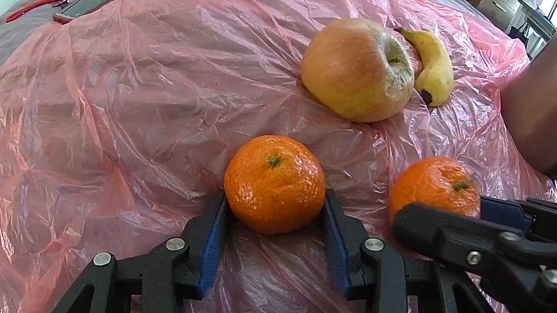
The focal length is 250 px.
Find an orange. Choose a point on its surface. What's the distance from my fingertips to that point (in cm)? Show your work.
Where the fingertips would meet: pixel (272, 197), depth ~ 13.1 cm
Orange: pixel (274, 183), depth ~ 9.5 cm
Forward = object depth - fingertip depth = 9.5 - 13.1 = -3.6 cm
Right of the fingertips ~ 0.1 cm
Down from the fingertips ~ -1.5 cm
Total distance = sqrt(forward**2 + right**2 + down**2) = sqrt((-3.6)**2 + 0.1**2 + (-1.5)**2) = 3.9 cm
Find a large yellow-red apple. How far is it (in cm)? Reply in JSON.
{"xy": [356, 68], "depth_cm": 12.8}
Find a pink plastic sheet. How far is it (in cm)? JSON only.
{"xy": [112, 124], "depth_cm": 10.9}
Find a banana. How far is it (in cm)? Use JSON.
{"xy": [434, 83], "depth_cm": 16.3}
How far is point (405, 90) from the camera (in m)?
0.13
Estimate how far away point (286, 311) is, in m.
0.08
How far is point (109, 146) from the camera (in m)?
0.10
